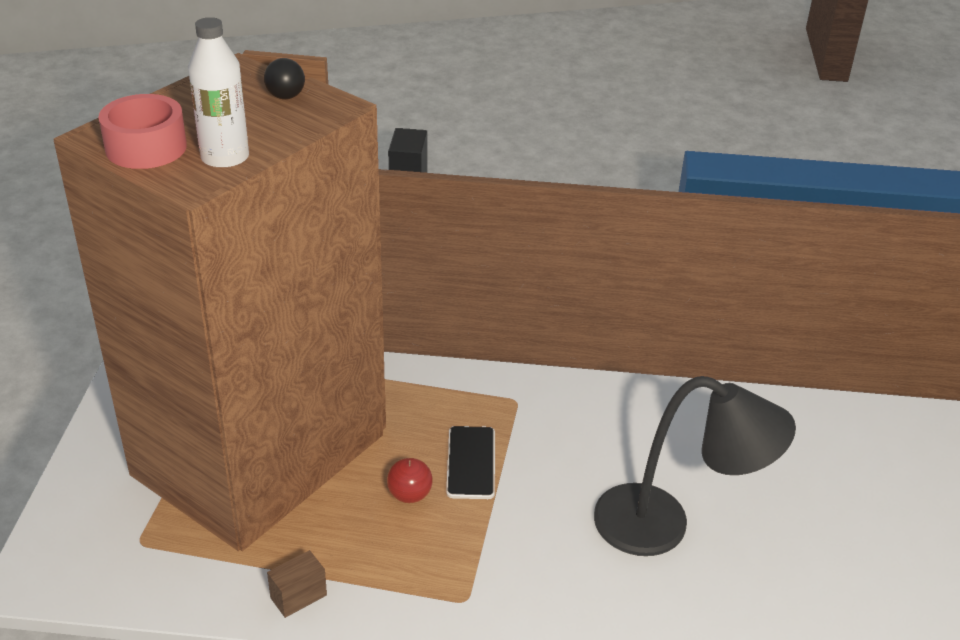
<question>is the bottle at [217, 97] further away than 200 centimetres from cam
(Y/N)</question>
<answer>N</answer>
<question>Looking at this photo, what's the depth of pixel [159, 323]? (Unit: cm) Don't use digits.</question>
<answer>one hundred fifty-two centimetres</answer>
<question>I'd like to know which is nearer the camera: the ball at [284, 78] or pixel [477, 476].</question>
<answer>the ball at [284, 78]</answer>
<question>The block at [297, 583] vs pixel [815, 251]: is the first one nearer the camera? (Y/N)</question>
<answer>Y</answer>
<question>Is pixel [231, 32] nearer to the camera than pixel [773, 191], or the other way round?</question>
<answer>pixel [773, 191]</answer>
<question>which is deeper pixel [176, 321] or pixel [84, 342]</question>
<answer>pixel [84, 342]</answer>
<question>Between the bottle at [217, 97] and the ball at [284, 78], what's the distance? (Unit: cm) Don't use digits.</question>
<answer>seventeen centimetres</answer>
